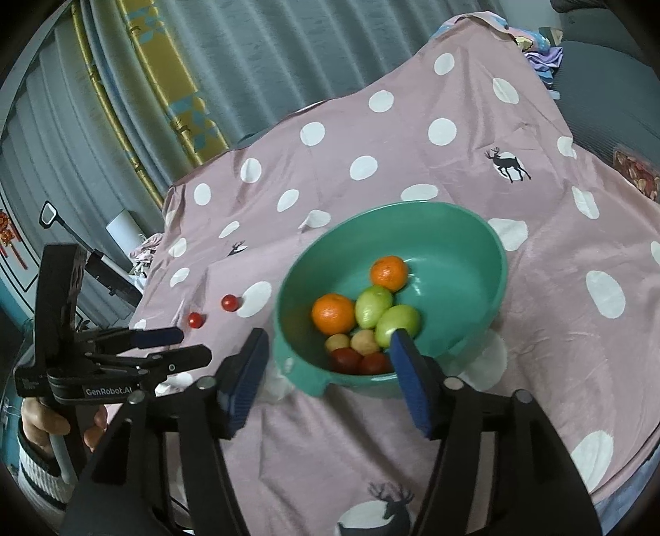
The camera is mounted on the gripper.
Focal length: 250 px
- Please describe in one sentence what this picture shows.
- A green bowl holding several round fruits rests on a pink, white-dotted cloth with two small red fruits beside it, while a hand holds a black gripper device at the left and black gripper fingers with blue pads extend from the bottom.
- Give the 3D distance separating the surface at 188,309 and the pink dotted cloth at 453,136. Report lengths in millimetres.
- 626 millimetres
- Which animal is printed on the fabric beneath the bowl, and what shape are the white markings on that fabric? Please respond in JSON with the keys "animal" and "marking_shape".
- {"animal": "deer", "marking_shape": "round dots"}
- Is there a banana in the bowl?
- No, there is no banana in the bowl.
